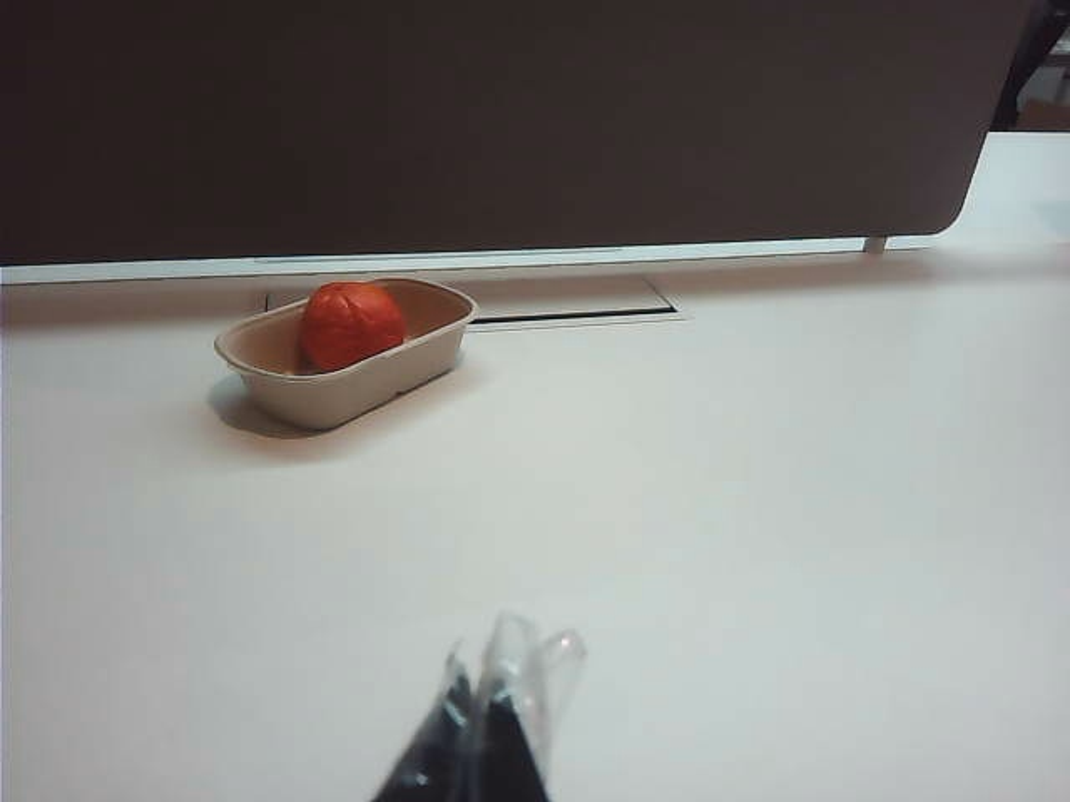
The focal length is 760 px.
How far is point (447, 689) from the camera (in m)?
0.335
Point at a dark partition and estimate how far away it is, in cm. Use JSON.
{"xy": [502, 117], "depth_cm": 70.0}
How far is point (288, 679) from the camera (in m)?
0.336
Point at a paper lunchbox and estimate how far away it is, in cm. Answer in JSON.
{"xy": [371, 383], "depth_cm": 51.5}
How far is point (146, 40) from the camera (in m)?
0.597
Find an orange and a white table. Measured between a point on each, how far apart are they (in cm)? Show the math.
Orange: at (351, 323), depth ~ 52.4 cm
White table: at (753, 503), depth ~ 46.6 cm
Gap in the image plane ~ 28.6 cm
Depth gap = 52.4 - 46.6 = 5.8 cm
Total distance = sqrt(gap in the image plane**2 + depth gap**2) = sqrt(28.6**2 + 5.8**2) = 29.2 cm
